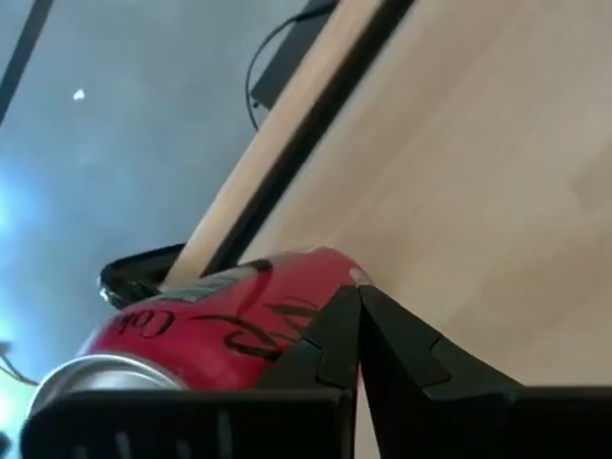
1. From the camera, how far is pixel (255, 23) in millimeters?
about 1109 millimeters
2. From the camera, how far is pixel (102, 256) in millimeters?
about 1356 millimeters
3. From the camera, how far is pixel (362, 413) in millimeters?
about 191 millimeters
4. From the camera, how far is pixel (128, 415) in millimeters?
about 35 millimeters
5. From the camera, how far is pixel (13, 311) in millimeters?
about 1529 millimeters
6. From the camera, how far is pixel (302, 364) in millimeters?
about 64 millimeters
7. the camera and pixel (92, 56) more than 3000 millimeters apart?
no
